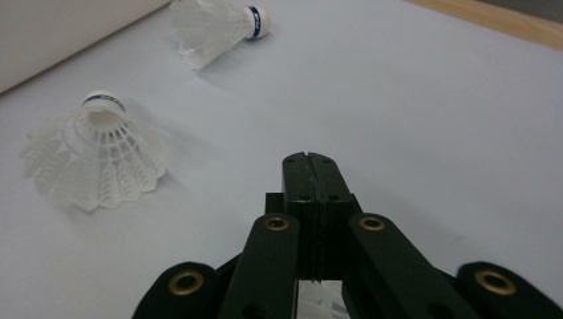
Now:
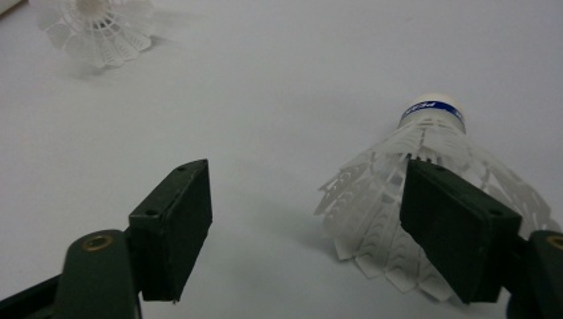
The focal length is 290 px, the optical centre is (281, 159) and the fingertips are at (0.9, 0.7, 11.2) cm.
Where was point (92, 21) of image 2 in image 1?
[102, 132]
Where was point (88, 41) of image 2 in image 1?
[88, 167]
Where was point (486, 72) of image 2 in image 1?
out of view
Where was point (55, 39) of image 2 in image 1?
[44, 181]
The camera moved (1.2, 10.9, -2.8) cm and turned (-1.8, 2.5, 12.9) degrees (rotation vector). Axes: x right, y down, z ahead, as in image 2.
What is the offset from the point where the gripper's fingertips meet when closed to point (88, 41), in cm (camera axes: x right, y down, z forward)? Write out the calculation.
Same point in image 1: (88, 167)
Lens distortion: small
Without the rotation = (88, 167) rotated by (1.8, -2.5, -12.9) degrees = (76, 204)
Shift in y = 204 - 41 = 163 px
Pixels from centre = 204 - 159 = 45 px
Depth = (focal length * move down - pixels from centre * move ahead) / shift = (290 * 10.9 - 45 * (-2.8)) / 163 = (3161 - (-126)) / 163 = 3287 / 163 = 20.2 cm
Right of the camera: about -13.6 cm
Down from the camera: about -8.3 cm
Offset = (right, down, depth) - fingertips = (-13.6, -8.3, 20.2) - (0.9, 0.7, 11.2) = (-14.5, -9.0, 9.0) cm
Between the fingers? no
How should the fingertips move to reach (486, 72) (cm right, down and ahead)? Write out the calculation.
Same point in image 1: out of view, so can't triangulate
Depth: about 15.9 cm
Right of the camera: about 11.4 cm
Down from the camera: about -4.8 cm
Offset = (right, down, depth) - fingertips = (11.4, -4.8, 15.9) - (0.9, 0.7, 11.2) = (10.5, -5.5, 4.7) cm
Between the fingers? no
